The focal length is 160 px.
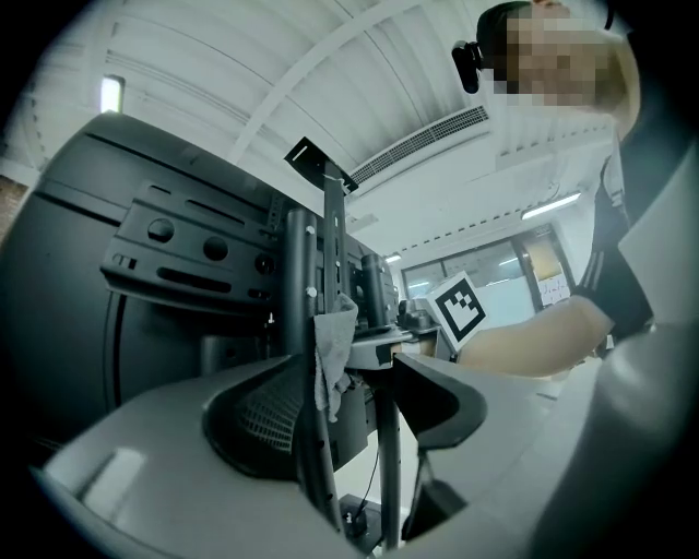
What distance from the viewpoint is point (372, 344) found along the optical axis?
16.1 centimetres

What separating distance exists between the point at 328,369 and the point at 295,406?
83 mm

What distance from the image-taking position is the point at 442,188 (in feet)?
4.972

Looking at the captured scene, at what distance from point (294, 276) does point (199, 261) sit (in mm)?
115

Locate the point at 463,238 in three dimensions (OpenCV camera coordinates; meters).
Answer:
(2.403, -0.775, 2.988)

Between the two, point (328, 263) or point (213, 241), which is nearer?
point (213, 241)

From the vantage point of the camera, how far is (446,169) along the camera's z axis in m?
1.281

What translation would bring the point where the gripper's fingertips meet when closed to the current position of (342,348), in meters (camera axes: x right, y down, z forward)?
(-0.014, 0.024, 0.056)

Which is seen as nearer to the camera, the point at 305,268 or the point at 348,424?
the point at 305,268

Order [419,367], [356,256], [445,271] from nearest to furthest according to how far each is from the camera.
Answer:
[419,367], [356,256], [445,271]

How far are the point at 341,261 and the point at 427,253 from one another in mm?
3686

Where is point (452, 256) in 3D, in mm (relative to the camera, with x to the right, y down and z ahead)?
(2379, -449, 3381)

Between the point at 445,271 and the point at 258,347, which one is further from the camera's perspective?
the point at 445,271

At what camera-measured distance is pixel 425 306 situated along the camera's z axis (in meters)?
0.170

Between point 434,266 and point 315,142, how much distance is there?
343.8 centimetres

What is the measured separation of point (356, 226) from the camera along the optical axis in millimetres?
2552

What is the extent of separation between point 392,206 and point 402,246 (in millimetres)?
1847

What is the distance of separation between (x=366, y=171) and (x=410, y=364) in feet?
5.399

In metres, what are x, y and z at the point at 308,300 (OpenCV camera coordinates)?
(-0.049, 0.031, 0.198)

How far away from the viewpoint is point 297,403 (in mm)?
82

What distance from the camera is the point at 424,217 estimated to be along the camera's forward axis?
8.392 feet

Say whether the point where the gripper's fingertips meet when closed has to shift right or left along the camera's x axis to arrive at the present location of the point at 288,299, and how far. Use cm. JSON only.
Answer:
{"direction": "left", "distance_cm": 8.0}

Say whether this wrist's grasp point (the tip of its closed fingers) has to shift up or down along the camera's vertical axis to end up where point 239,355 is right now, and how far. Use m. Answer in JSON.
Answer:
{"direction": "down", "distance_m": 0.061}

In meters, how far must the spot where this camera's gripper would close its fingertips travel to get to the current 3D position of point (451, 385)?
0.069

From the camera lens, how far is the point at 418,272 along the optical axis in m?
3.807

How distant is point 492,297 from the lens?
269.8 centimetres

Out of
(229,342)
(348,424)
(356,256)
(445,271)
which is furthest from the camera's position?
(445,271)
